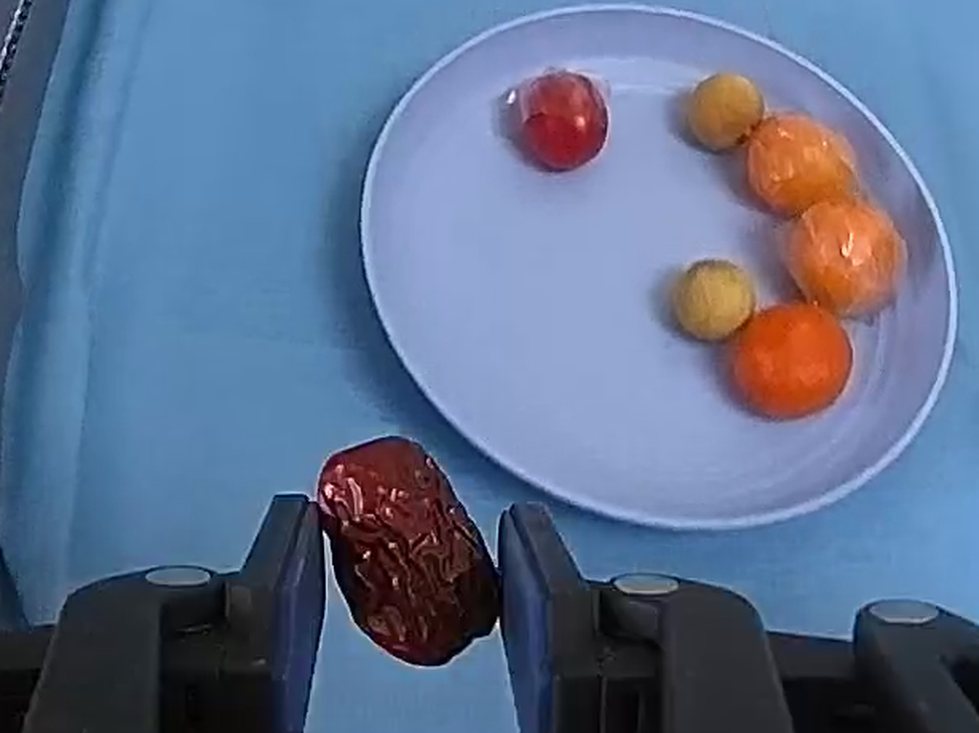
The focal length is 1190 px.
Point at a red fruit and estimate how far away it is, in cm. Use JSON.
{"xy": [559, 117], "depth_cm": 40.0}
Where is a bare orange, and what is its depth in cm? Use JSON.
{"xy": [791, 356], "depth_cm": 35.1}
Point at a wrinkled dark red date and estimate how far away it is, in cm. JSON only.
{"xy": [408, 572], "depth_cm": 13.9}
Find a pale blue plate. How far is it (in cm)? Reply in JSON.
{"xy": [468, 293], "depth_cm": 37.8}
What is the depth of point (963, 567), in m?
0.336
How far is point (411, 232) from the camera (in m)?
0.382
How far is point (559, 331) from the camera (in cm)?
37.5
